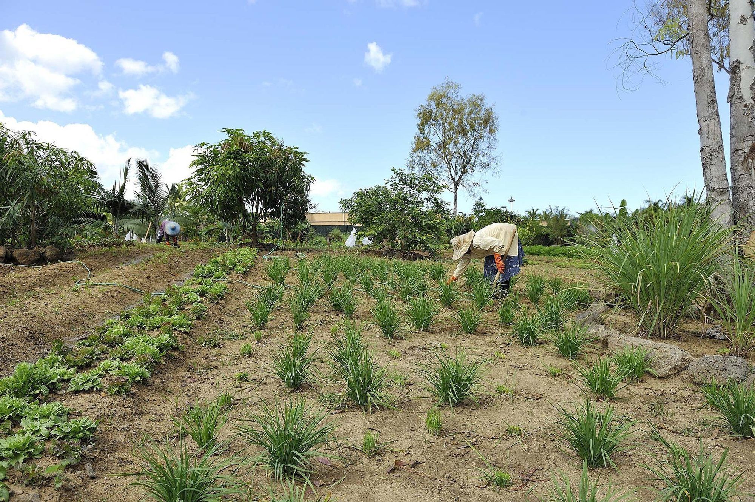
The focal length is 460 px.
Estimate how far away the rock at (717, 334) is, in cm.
434.4
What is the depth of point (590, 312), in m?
4.805
